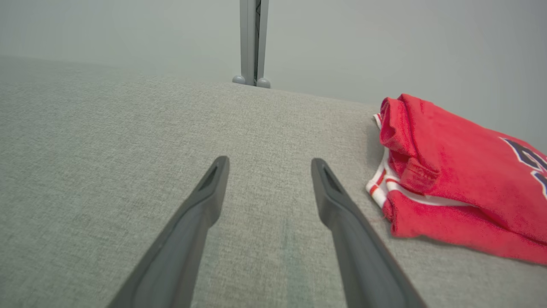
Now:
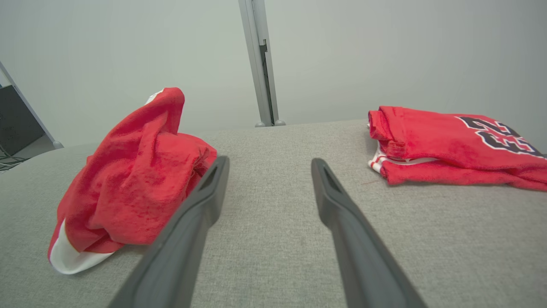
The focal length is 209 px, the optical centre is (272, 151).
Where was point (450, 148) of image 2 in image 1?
[500, 195]
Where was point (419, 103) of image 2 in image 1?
[431, 98]
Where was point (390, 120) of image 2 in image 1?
[415, 122]
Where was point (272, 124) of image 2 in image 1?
[254, 82]
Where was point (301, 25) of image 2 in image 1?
out of view
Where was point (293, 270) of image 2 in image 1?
out of view
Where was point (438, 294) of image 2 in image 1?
out of view
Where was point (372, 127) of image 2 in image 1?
[387, 127]
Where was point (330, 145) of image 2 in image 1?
[316, 136]
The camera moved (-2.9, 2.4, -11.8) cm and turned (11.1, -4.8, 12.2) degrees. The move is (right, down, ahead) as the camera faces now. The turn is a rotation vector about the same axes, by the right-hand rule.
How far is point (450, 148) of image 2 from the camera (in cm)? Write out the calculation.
Match in image 1: (500, 195)
Lens distortion: too large to triangulate
Estimated depth ~ 24.0 cm
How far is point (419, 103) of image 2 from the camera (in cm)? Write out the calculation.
Match in image 1: (431, 98)
Lens distortion: small
With the camera's turn undone = (431, 98) rotated by (-11.1, 4.8, -12.2) degrees = (441, 103)
Disparity in x = 441 - 419 = 22 px
Pixels from centre = 441 - 272 = 169 px
Depth = (focal length * move right - pixels from centre * move ahead) / disparity = (209 * (-2.9) - 169 * (-11.8)) / 22 = (-606.1 - (-1994.2)) / 22 = 1388.1 / 22 = 63.1 cm
